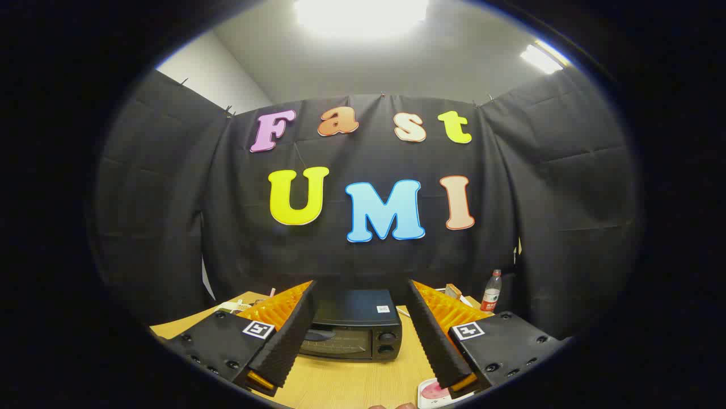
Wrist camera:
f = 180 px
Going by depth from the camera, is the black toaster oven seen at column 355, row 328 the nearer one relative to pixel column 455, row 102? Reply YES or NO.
YES.
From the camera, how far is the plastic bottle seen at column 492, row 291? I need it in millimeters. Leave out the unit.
484
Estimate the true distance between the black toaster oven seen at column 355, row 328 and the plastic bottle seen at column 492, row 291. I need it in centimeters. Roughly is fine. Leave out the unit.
52
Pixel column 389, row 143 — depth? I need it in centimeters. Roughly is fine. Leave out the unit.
88
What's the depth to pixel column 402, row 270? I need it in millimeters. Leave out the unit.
767
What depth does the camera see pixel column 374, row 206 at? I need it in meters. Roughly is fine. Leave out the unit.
0.81
